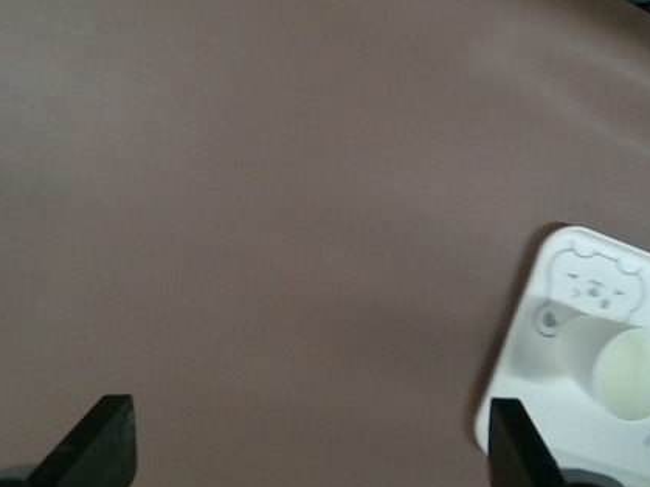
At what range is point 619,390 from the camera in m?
0.459

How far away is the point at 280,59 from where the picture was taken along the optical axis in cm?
47.9

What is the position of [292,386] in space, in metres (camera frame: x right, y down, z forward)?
(-0.027, 0.120, 0.518)

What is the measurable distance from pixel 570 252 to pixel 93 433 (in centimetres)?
47.8

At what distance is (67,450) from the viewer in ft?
0.415

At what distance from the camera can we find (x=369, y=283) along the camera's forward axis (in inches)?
20.25

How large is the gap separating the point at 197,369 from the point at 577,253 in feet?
1.128

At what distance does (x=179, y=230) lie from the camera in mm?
488

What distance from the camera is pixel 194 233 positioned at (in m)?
0.490

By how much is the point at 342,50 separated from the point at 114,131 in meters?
0.193

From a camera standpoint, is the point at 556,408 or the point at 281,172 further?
the point at 556,408

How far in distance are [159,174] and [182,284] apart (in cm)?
9.0

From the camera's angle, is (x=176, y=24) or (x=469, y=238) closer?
(x=176, y=24)

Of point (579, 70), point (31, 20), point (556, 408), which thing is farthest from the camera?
point (556, 408)

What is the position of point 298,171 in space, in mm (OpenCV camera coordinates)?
(-21, -60, 493)

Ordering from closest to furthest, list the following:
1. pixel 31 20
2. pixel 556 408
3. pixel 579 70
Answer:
pixel 31 20, pixel 579 70, pixel 556 408

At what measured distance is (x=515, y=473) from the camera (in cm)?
12.7

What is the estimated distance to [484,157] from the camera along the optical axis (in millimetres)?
512

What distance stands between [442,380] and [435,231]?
133mm

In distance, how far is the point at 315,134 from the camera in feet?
1.611

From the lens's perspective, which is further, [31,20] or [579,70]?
[579,70]

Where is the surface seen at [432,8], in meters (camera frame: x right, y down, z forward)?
(0.090, -0.198, 0.489)

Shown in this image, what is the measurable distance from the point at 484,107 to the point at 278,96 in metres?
0.177
